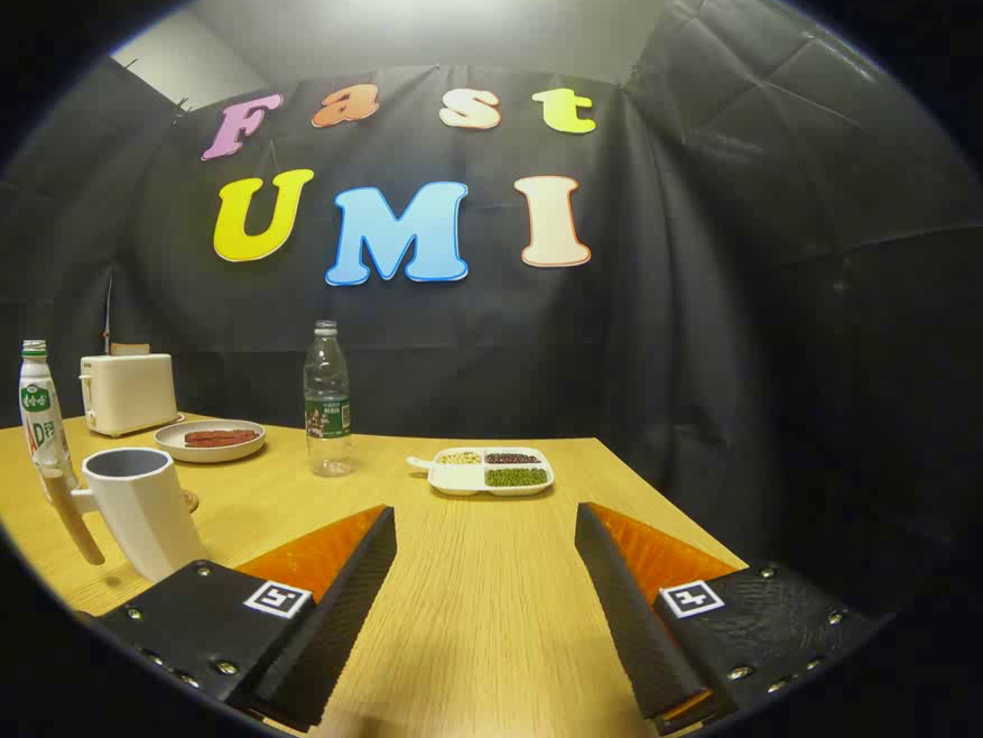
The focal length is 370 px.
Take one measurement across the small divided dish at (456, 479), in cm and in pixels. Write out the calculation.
Physical size: about 15.0 cm
Edges: (428, 471), (553, 471)
Apparent size = 553 - 428 = 125 px
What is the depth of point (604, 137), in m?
0.815
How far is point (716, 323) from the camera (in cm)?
65.7
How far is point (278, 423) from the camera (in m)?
0.778
